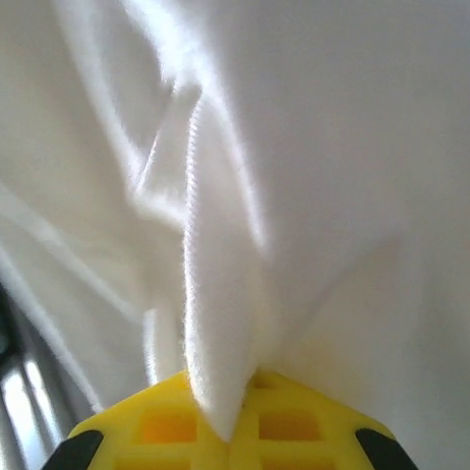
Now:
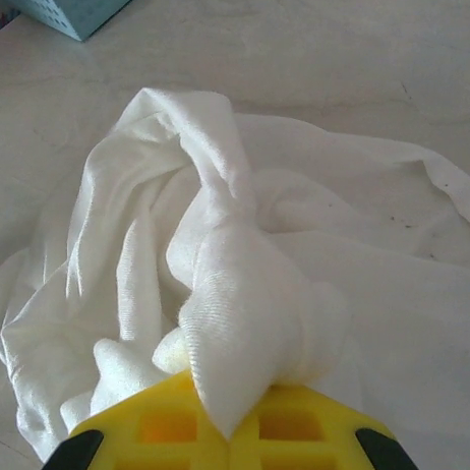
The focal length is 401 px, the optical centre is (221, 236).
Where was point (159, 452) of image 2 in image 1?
on the gripper
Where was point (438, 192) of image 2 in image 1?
out of view
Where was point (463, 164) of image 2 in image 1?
out of view
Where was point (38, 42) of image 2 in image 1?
out of view
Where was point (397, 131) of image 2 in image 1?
out of view
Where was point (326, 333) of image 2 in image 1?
moved
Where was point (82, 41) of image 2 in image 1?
out of view
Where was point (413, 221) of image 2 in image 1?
out of view
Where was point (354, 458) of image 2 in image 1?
on the gripper
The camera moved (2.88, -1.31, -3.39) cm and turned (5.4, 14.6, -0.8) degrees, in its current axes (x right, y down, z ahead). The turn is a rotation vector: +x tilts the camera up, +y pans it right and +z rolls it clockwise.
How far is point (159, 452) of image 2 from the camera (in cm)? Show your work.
Same point in image 1: it moves with the camera, so can't triangulate
Depth by eye ≈ 5.9 cm
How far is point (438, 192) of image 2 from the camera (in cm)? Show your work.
Same point in image 1: out of view, so can't triangulate
Depth by eye ≈ 27.7 cm
